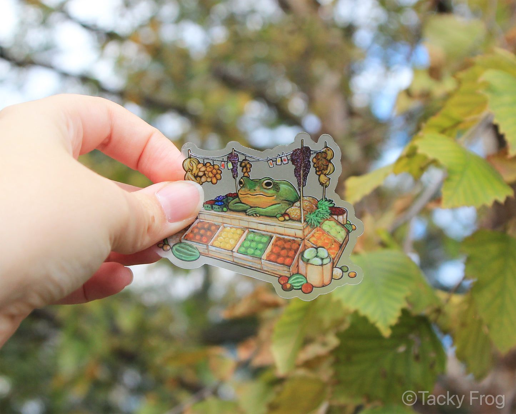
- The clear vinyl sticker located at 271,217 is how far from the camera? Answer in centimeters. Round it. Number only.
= 20
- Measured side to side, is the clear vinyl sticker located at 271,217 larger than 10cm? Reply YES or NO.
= NO.
